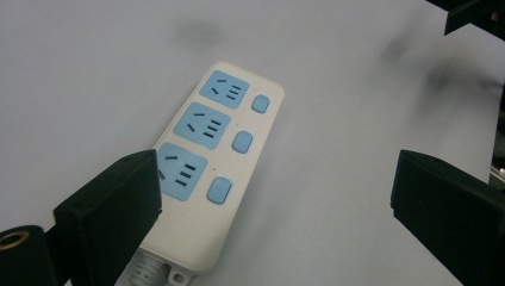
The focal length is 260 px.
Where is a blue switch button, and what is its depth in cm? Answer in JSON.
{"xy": [222, 184], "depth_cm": 17.3}
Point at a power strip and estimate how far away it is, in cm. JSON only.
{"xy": [211, 142], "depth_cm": 18.9}
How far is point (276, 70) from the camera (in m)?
0.286
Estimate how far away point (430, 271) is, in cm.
19.9
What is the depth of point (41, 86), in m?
0.219
